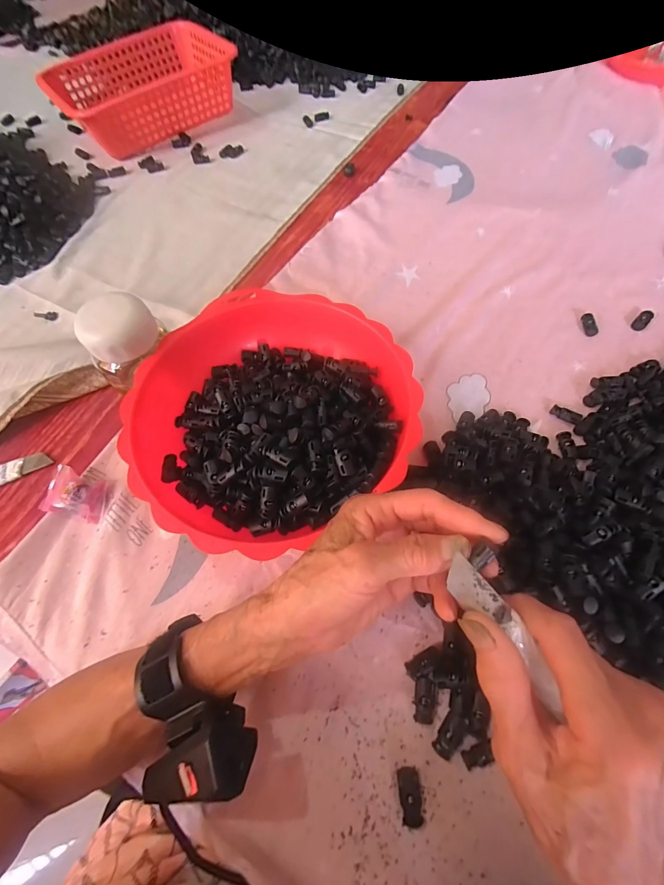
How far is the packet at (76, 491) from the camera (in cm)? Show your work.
Edge pixels: (48, 486), (107, 507)
Actual size ≈ 5.8 cm
Apparent size = √((107 - 48)² + (507 - 486)²) = 63 px
Focal length ≈ 360 px
Distance from the camera = focal length · actual size / apparent size = 360 · 5.8 / 63 = 33.1 cm
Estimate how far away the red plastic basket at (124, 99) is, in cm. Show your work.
Edge pixels: (65, 115), (236, 47)
Actual size ≈ 32.7 cm
Apparent size = √((236 - 65)² + (115 - 47)²) = 184 px
Distance from the camera = focal length · actual size / apparent size = 360 · 32.7 / 184 = 64.0 cm
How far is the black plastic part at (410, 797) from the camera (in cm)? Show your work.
Edge pixels: (406, 766), (415, 829)
Actual size ≈ 4.2 cm
Apparent size = √((415 - 406)² + (829 - 766)²) = 64 px
Distance from the camera = focal length · actual size / apparent size = 360 · 4.2 / 64 = 23.6 cm
